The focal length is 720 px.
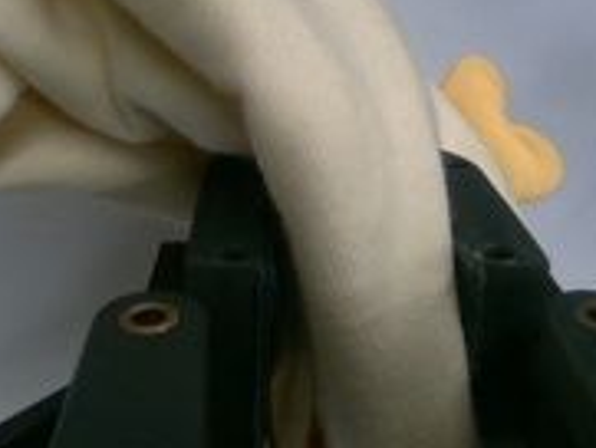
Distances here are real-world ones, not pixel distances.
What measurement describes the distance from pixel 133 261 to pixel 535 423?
123mm

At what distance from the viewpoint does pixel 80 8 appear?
0.08 m

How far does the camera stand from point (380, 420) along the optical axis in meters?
0.08

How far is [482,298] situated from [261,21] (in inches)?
1.45

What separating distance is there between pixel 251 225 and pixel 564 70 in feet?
0.98

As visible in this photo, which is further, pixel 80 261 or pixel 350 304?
pixel 80 261

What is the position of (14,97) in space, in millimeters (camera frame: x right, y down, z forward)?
(-36, -16, 87)

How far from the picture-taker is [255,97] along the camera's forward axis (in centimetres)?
7.4

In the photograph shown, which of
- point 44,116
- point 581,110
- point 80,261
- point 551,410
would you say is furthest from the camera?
point 581,110

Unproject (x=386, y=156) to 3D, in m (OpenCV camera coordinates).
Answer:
(0.010, -0.007, 0.079)

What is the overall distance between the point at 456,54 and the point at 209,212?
236 millimetres

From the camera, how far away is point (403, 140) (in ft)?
0.27

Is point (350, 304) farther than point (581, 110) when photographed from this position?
No

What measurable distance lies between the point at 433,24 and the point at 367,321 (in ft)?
0.81

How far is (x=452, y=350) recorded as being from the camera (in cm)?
7.9

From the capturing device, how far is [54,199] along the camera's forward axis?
0.17 metres

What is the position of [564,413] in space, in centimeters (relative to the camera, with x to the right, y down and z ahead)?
(2.4, 1.7, 6.7)

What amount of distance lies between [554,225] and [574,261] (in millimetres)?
15

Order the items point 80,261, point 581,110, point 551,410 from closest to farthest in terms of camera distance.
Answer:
point 551,410 → point 80,261 → point 581,110

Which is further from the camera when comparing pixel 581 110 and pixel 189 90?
pixel 581 110

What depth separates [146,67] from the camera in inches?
3.30

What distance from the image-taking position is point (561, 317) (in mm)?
71

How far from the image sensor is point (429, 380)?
0.08 meters
